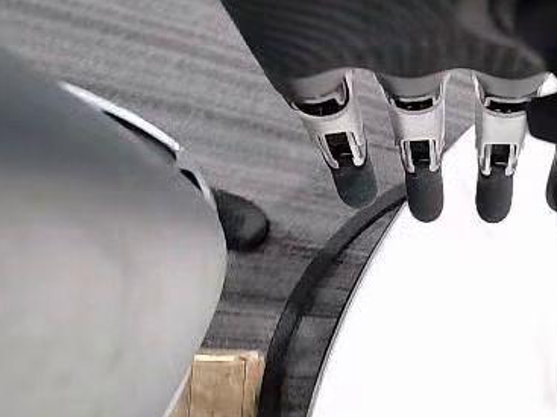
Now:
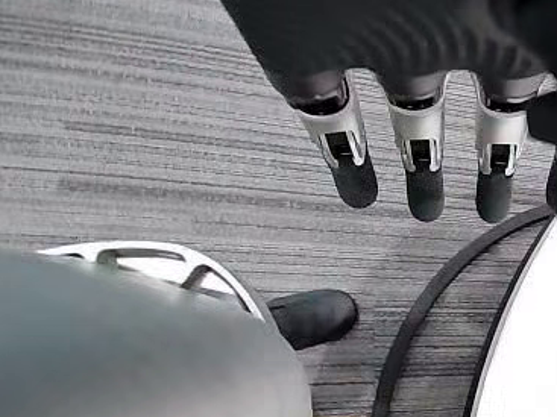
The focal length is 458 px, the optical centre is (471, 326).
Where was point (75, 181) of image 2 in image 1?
out of view
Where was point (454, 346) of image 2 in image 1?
hidden
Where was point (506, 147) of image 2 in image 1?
on the gripper
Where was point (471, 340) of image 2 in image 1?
hidden
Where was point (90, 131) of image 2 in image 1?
out of view
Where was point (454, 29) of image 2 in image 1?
on the gripper
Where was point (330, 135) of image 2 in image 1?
on the gripper
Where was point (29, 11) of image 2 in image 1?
out of view
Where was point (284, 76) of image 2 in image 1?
on the gripper
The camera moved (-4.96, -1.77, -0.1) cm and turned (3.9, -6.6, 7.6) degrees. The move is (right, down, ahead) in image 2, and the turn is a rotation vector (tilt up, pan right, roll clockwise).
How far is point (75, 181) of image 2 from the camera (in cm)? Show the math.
Same point in image 1: out of view, so can't triangulate
Depth: about 52.0 cm
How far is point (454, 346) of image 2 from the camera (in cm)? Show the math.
Same point in image 1: hidden, so can't triangulate
Depth: about 63.4 cm
